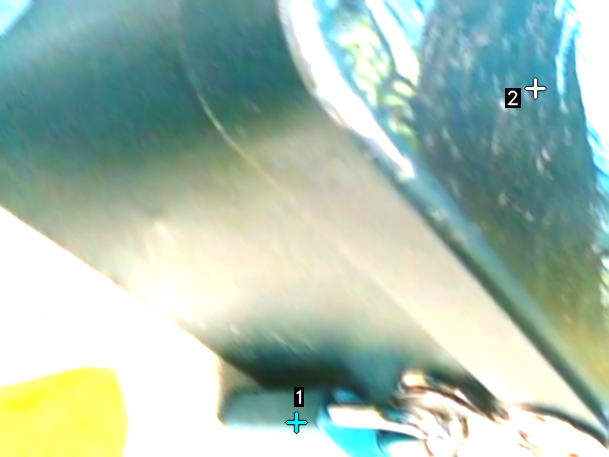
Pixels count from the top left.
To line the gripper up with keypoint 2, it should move 1.7cm right and 4.0cm up.
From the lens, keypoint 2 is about 9.0cm away.
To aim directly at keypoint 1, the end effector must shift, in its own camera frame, down.
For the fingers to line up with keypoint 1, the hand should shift 1.9cm left.
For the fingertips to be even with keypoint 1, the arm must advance 1.8cm.
